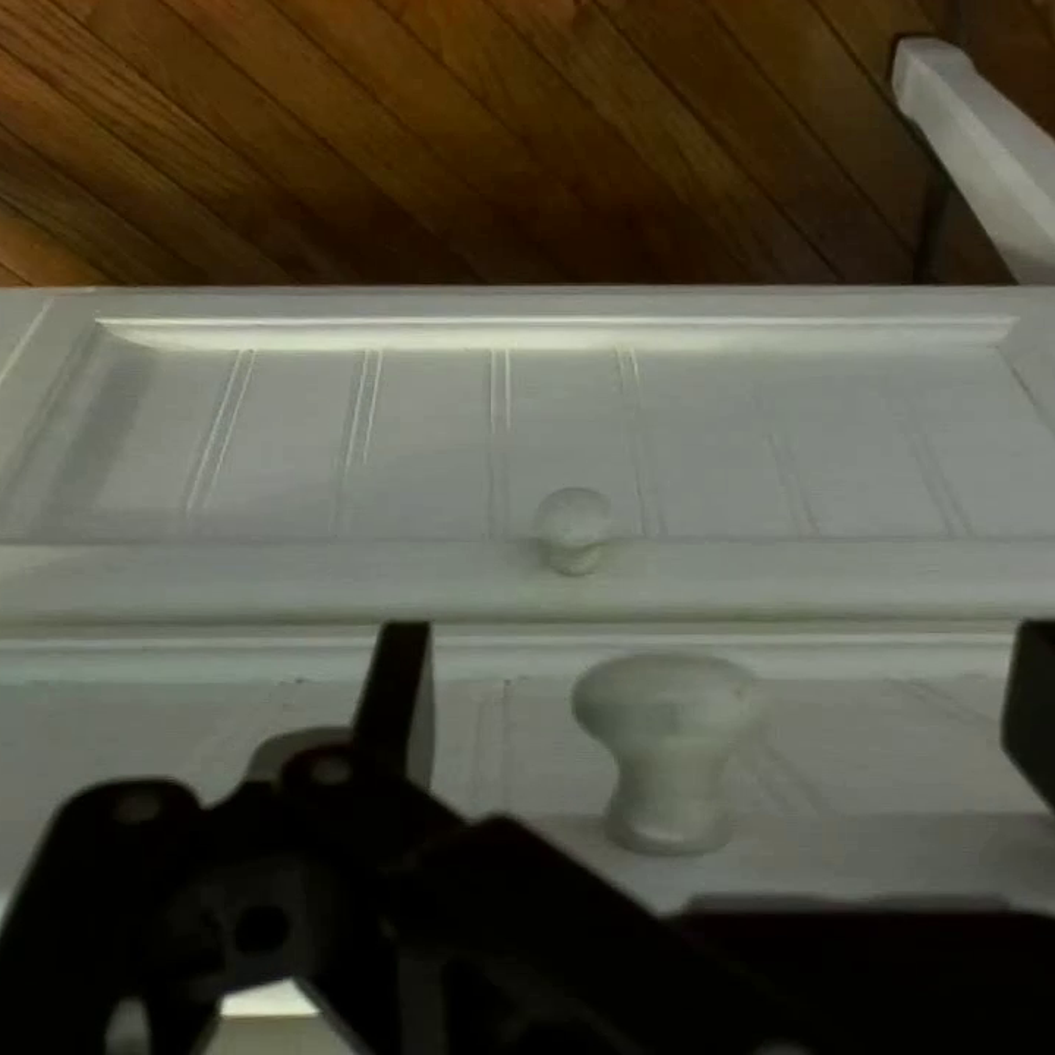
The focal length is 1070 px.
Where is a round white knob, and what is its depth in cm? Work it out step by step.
Position in the image: (572, 515)
Edge pixels: (574, 487), (574, 575)
Size in pixels = 575 − 487 = 88 px
Actual size ≈ 2.9 cm
Distance from the camera = focal length × actual size / size in pixels = 1070 × 2.9 / 88 = 35.3 cm
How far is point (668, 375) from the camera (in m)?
0.480
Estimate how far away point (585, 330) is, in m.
0.497
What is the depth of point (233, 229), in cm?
98.9
